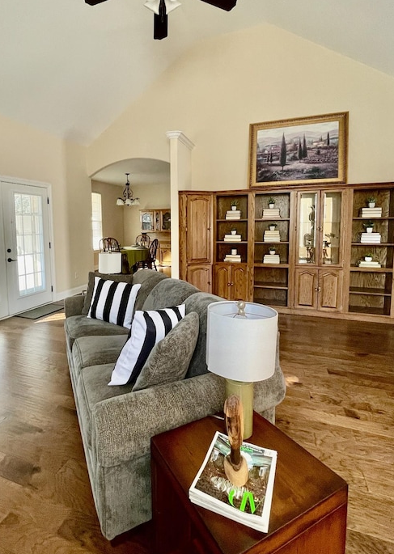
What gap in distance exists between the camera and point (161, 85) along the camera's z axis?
535 centimetres

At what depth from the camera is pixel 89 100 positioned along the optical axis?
4850 millimetres

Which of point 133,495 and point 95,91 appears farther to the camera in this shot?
point 95,91

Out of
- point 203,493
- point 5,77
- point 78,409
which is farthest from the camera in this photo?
point 5,77

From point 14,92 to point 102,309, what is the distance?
11.1ft

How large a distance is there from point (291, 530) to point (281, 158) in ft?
16.1

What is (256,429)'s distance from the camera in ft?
4.37

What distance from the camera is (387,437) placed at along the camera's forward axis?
222cm

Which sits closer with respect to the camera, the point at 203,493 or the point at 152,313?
the point at 203,493

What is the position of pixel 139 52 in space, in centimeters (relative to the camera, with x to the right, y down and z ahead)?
(-89, -348, 451)

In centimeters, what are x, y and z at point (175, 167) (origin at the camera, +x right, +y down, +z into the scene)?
(-34, -172, 471)

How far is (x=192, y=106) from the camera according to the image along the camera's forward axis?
5267mm

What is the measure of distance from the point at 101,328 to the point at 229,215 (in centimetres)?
330

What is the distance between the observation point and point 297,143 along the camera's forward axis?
15.9 ft

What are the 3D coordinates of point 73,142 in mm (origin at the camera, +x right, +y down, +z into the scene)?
(-2352, -2560, 5621)

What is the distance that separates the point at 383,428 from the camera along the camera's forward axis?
7.59 feet

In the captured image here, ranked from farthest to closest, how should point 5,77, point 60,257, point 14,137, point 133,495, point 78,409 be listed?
point 60,257 → point 14,137 → point 5,77 → point 78,409 → point 133,495

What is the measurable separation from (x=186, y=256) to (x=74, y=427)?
3146 millimetres

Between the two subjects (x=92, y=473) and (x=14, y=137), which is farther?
(x=14, y=137)

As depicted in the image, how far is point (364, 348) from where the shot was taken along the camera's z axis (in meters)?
3.71

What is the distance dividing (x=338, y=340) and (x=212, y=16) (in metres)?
4.81

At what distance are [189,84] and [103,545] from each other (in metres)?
5.88

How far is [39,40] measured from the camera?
339 cm
